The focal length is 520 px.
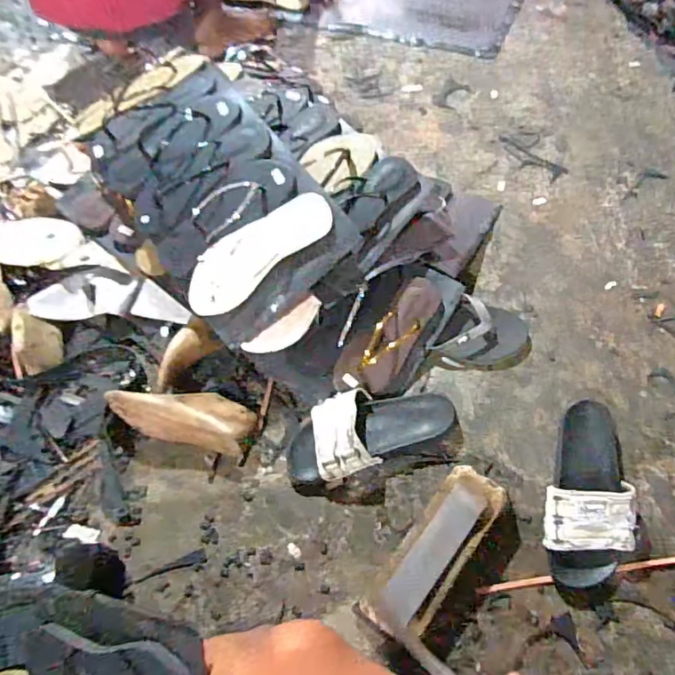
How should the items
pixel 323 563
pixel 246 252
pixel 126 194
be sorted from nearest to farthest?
pixel 323 563 < pixel 246 252 < pixel 126 194

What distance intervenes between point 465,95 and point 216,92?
1.829 feet

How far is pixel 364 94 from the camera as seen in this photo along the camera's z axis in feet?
4.117

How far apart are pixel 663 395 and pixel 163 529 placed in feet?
2.528

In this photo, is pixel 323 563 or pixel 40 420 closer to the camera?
pixel 323 563

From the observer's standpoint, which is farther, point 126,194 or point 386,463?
point 126,194

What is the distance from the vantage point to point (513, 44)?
4.147 ft

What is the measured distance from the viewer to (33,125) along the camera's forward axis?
4.509 ft

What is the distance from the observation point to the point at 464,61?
1.260m

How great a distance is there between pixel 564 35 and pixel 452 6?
304 millimetres

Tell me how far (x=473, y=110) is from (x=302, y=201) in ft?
1.867

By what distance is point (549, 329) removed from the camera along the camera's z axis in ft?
2.754

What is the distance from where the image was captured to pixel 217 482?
82.2 centimetres

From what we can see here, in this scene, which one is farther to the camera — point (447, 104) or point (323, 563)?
point (447, 104)

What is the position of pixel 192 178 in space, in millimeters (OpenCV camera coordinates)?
(-221, -249, 906)

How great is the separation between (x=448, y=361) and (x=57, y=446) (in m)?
0.629

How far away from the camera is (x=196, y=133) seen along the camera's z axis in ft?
3.038

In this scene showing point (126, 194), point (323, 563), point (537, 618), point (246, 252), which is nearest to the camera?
point (537, 618)

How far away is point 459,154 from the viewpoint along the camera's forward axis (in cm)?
110.1

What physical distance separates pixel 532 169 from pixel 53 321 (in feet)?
3.028

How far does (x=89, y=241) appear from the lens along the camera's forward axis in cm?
101.7

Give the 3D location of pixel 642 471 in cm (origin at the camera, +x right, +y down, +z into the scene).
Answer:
(43.8, 19.2, 68.0)

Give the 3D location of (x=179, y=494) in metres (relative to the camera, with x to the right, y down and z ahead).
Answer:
(-0.228, 0.239, 0.818)
